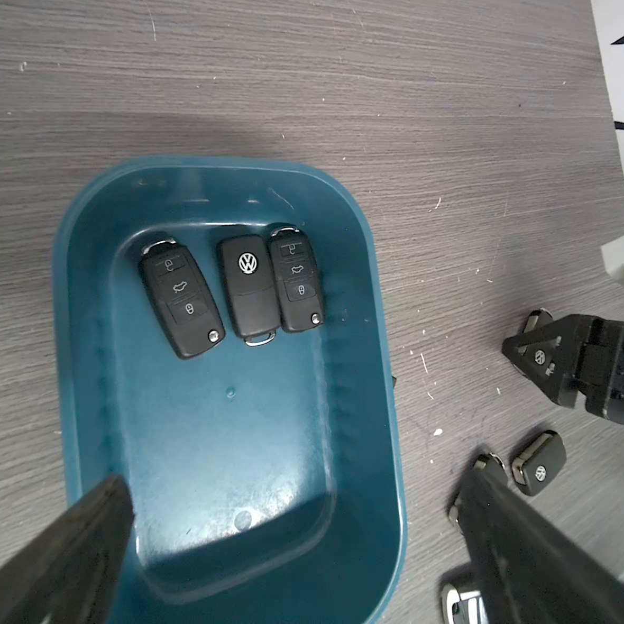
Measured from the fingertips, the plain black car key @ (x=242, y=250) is 0.16 metres away.
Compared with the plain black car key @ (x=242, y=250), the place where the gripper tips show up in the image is lower.
